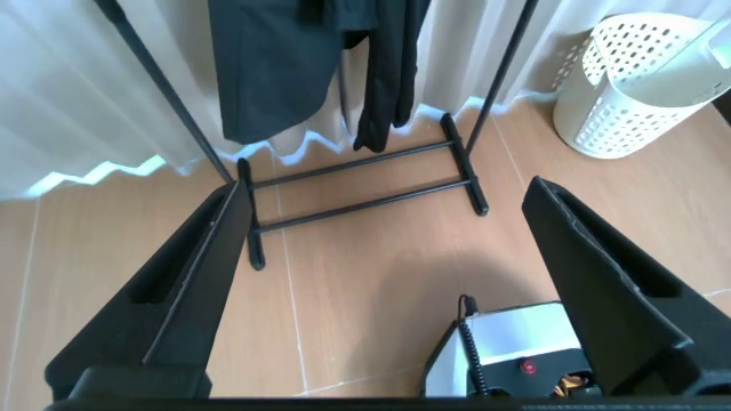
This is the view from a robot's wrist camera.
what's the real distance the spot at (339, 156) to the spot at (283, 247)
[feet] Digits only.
1.2
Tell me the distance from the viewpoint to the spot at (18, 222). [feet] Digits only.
4.1
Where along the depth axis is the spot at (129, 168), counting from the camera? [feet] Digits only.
4.2
